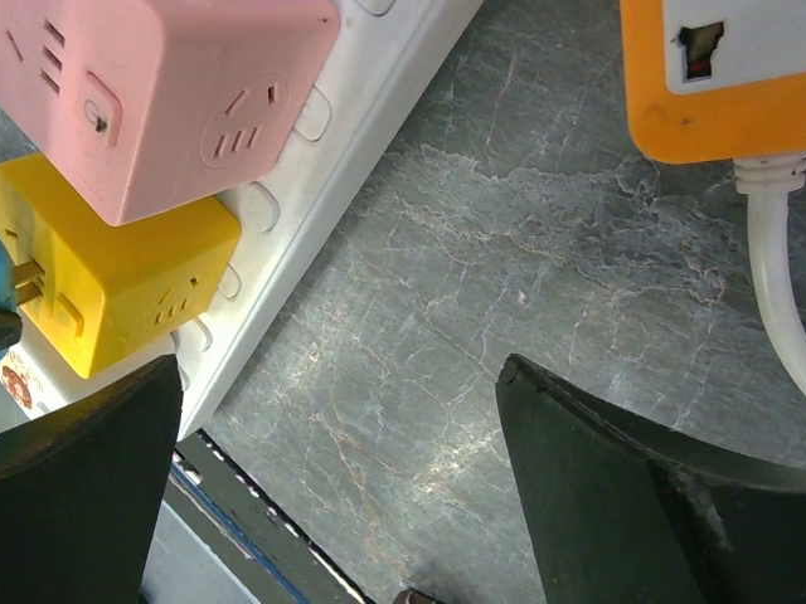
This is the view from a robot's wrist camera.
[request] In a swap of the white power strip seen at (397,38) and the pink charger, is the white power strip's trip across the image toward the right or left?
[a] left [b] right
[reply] a
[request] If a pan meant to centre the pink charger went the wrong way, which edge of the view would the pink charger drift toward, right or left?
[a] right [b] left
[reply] b
